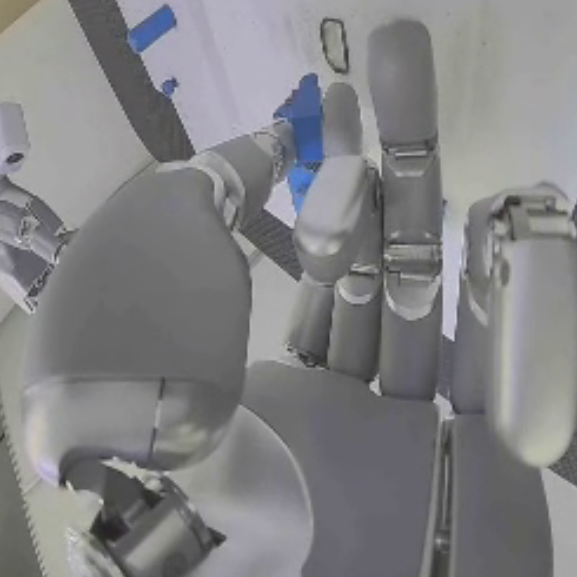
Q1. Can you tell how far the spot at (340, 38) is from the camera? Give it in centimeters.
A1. 12.1cm from the camera.

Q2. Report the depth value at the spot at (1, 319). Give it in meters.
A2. I'd estimate 1.115m.

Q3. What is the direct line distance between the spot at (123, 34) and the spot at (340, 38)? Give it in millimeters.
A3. Estimated: 375mm.

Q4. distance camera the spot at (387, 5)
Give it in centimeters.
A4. 10.0cm from the camera.

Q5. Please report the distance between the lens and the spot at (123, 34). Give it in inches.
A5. The camera is 13.2in from the spot at (123, 34).

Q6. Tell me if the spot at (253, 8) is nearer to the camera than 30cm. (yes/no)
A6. yes

